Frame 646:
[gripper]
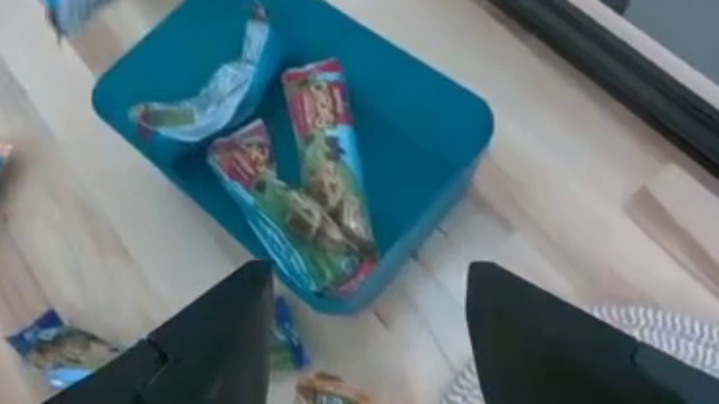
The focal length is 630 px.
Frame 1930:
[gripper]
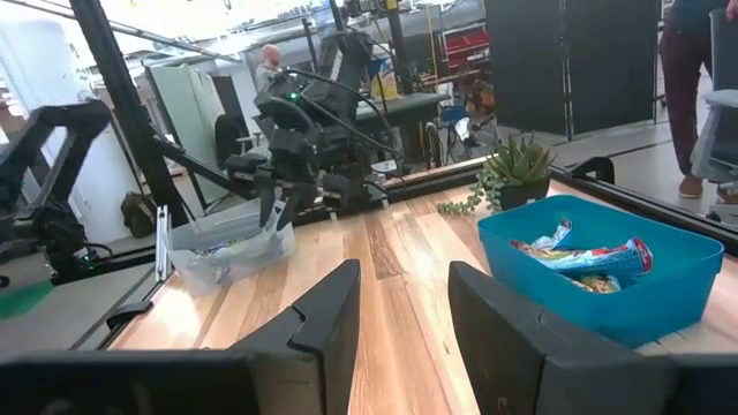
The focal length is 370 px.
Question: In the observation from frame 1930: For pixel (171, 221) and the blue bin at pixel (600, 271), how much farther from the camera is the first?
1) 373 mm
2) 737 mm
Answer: 1

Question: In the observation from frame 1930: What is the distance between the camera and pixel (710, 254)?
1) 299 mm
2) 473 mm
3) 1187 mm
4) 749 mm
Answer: 1

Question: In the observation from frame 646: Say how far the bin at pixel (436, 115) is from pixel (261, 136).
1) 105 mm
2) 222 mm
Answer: 1

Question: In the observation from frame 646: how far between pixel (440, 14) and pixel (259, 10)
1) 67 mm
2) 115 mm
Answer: 2

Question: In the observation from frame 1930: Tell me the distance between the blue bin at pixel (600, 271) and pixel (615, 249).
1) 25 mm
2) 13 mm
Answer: 1

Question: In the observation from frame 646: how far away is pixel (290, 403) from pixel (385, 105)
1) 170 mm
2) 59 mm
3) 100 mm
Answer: 1

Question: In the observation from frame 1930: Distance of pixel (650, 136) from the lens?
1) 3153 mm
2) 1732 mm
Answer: 1

